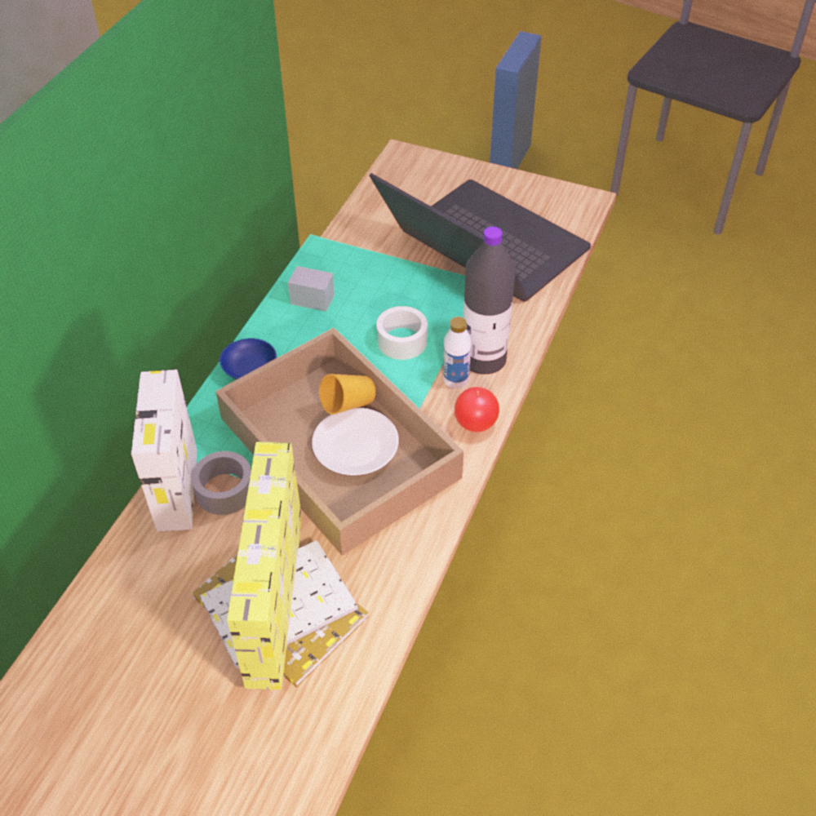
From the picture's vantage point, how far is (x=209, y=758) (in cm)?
152.6

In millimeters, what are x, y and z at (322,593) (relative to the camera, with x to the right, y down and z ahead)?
(-135, 294, 1675)

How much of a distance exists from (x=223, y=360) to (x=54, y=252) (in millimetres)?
359

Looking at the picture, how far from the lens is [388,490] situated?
183.1cm

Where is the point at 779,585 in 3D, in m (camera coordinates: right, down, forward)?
(0.927, 0.443, 2.637)

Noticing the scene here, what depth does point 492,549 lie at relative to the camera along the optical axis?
8.895 feet

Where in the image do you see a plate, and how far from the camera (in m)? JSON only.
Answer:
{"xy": [355, 441], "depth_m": 1.898}

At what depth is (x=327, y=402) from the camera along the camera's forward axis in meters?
1.916

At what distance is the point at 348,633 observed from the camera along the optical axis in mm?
1649

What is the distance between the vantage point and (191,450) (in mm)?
1830

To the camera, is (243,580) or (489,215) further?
(489,215)

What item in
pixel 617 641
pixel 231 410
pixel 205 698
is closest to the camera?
pixel 205 698

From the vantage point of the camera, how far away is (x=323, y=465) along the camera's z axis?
186.8 centimetres

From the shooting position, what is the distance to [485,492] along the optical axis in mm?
2830

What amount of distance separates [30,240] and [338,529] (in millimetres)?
735

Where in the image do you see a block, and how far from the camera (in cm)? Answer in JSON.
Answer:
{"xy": [311, 289], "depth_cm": 209.1}

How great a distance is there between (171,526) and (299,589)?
259 mm

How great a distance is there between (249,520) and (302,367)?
20.61 inches

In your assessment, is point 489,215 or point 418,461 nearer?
point 418,461
